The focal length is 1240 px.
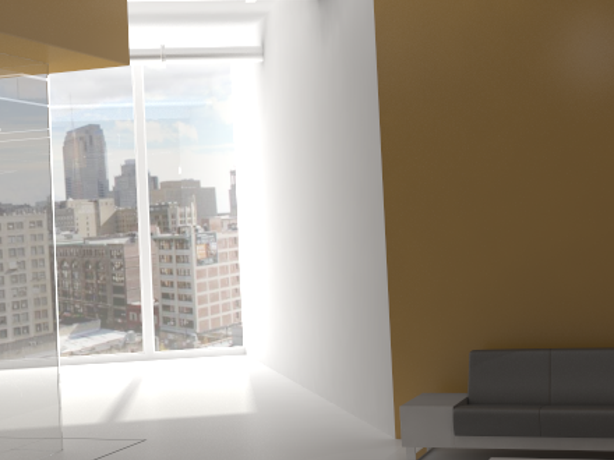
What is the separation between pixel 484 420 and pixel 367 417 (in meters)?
2.36

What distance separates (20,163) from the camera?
391 inches

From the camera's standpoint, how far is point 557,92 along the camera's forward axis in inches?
390

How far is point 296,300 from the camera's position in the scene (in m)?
14.3

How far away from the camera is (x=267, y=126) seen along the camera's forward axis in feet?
51.4

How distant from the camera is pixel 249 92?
55.6 ft

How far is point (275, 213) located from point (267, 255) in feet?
2.99

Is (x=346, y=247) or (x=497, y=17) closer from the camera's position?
(x=497, y=17)

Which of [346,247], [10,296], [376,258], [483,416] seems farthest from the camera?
[346,247]

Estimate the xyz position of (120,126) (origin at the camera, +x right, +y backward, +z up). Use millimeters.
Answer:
(-2724, -17950, 1520)

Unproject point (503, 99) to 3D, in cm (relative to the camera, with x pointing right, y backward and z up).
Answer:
(158, -1006, 106)

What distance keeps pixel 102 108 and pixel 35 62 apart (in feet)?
25.3

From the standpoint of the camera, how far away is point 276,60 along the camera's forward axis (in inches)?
582

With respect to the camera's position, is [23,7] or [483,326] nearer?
[23,7]

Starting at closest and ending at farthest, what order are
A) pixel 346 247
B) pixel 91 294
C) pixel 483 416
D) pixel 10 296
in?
pixel 483 416
pixel 10 296
pixel 346 247
pixel 91 294

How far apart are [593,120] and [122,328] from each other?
32.0 ft

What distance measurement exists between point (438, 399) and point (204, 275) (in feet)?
29.5

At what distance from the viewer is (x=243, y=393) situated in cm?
1372

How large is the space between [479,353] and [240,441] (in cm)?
222

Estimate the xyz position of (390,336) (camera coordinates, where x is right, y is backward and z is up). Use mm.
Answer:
(687, -10378, -885)

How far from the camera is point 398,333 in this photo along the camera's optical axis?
34.0 ft

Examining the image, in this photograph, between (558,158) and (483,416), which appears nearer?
(483,416)

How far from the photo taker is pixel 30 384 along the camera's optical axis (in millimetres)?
9957
